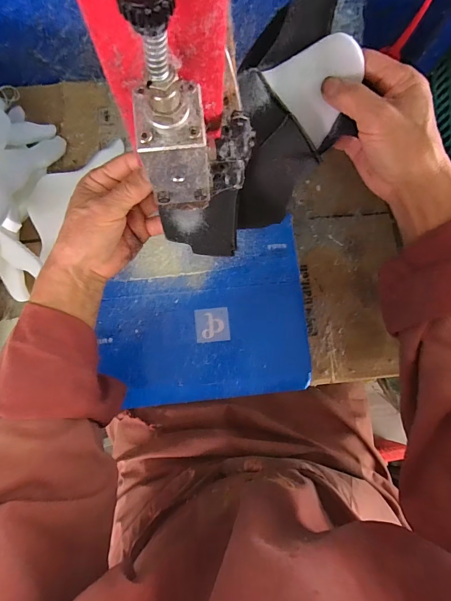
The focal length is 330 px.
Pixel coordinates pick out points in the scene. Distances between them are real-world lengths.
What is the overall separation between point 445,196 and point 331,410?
37.0 cm

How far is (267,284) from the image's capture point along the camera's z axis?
1.550 feet

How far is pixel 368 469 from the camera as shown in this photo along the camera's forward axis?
499 millimetres

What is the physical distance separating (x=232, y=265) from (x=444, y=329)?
0.273 meters

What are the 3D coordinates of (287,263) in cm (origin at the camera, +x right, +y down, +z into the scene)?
(8.8, -5.2, 47.6)

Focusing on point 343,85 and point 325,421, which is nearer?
point 343,85

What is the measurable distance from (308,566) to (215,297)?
0.317 metres

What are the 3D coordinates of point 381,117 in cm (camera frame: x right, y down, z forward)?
(12.0, -14.0, 25.6)

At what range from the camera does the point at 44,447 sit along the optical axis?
279 mm

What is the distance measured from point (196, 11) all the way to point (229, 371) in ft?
1.268

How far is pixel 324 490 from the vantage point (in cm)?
39.3

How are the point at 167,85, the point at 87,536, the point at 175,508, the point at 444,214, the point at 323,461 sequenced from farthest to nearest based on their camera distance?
the point at 323,461 > the point at 175,508 > the point at 87,536 > the point at 444,214 > the point at 167,85

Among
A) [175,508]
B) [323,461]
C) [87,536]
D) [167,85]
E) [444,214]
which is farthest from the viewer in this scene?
[323,461]

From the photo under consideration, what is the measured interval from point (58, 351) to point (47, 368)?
0.017 meters

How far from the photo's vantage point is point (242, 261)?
1.573 feet

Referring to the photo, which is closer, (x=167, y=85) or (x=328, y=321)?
(x=167, y=85)

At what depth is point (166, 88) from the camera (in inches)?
5.58

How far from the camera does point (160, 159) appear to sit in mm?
175

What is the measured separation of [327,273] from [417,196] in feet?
0.701

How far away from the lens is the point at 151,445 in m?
0.527

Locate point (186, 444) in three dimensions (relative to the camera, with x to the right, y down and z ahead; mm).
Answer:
(-61, 227, 527)

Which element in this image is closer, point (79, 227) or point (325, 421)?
point (79, 227)

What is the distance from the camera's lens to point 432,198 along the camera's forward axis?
10.53 inches
